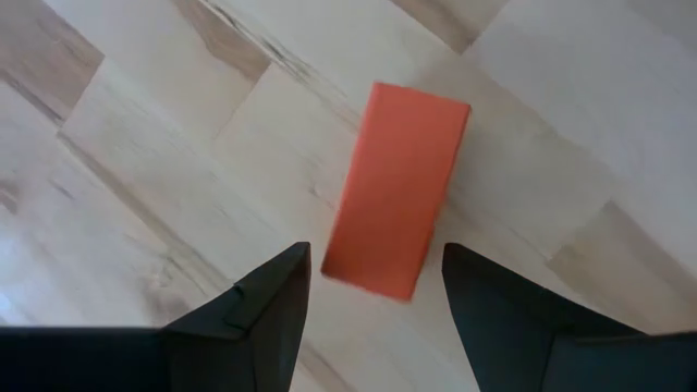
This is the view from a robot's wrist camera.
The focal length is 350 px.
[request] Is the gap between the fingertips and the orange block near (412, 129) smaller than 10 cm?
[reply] Yes
